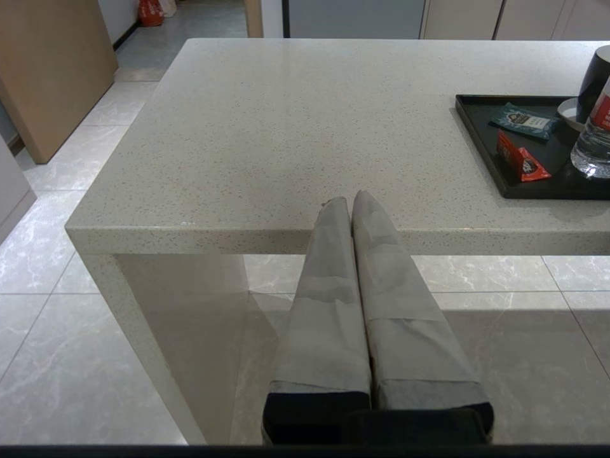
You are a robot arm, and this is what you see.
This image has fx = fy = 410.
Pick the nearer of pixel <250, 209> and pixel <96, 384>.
pixel <250, 209>
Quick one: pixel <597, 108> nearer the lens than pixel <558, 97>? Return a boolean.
True
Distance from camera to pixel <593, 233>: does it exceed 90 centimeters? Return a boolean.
False
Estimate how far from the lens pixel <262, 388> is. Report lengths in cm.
120.8
